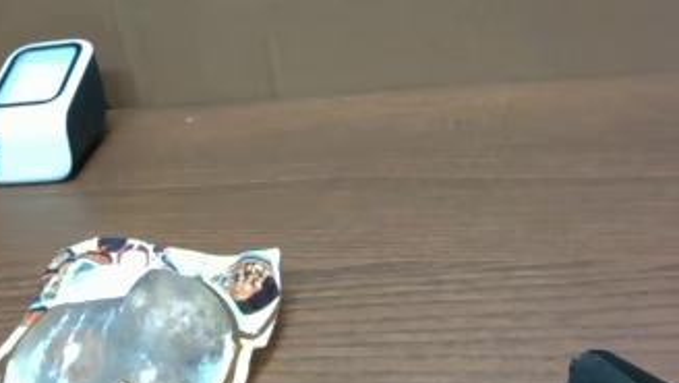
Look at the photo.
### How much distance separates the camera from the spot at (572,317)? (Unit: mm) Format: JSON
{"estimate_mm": 360}

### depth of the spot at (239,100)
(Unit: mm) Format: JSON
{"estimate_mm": 653}

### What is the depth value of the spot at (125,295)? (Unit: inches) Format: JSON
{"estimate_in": 14}

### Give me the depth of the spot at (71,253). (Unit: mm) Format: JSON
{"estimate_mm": 396}

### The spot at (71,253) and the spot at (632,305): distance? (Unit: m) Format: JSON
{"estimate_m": 0.31}

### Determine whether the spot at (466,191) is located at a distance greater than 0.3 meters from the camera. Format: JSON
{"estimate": true}

